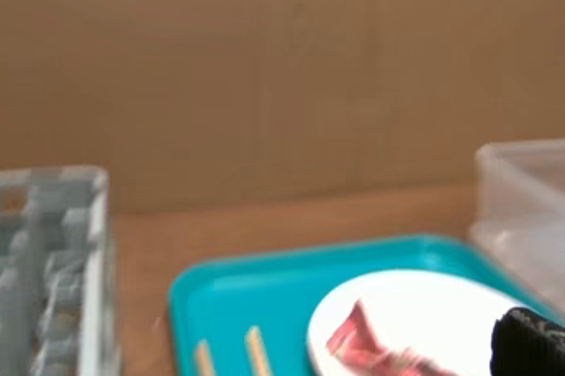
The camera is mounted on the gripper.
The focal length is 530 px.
- the plate at (431, 311) lateral side: Right.
- TCP to the plate at (431, 311) along tool axis: 0.27 m.
